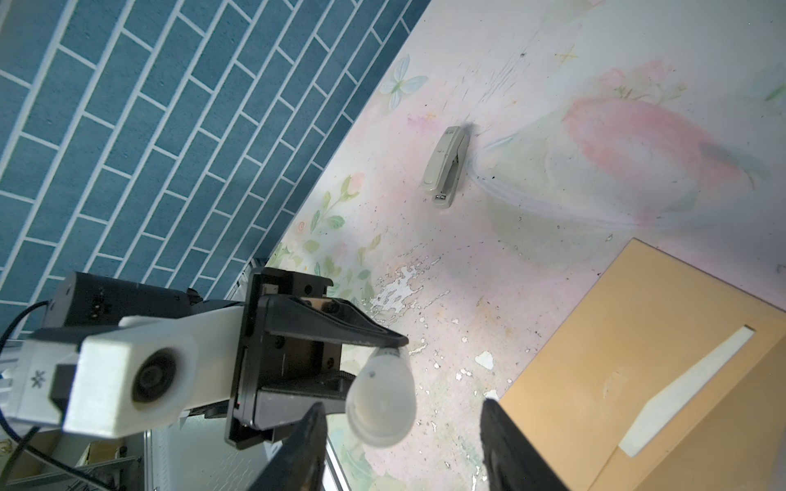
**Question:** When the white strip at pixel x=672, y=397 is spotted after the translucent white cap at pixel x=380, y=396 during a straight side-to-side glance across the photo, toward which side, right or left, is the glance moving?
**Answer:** right

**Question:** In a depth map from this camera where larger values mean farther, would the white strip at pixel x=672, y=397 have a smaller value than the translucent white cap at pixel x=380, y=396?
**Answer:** no

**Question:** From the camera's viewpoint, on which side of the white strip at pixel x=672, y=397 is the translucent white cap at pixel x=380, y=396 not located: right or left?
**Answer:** right

